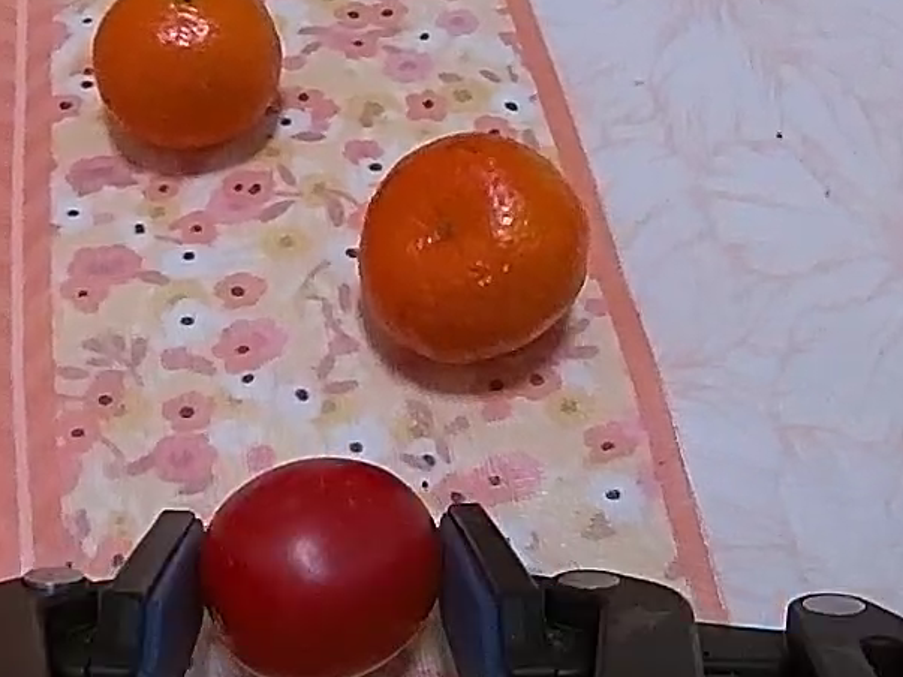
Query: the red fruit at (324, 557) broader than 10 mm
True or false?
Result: true
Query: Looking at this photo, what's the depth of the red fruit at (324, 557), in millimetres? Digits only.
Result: 134
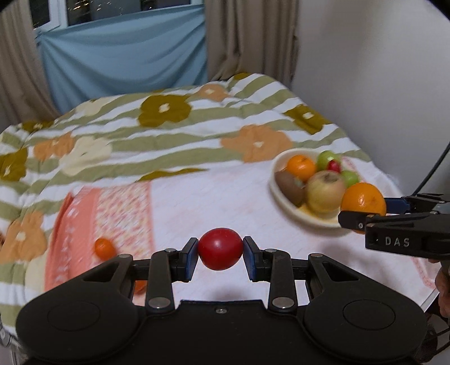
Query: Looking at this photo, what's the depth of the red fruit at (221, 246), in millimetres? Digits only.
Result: 132
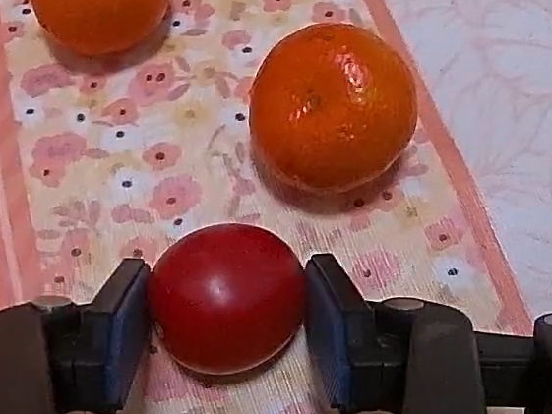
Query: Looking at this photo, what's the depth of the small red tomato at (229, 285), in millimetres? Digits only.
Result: 134
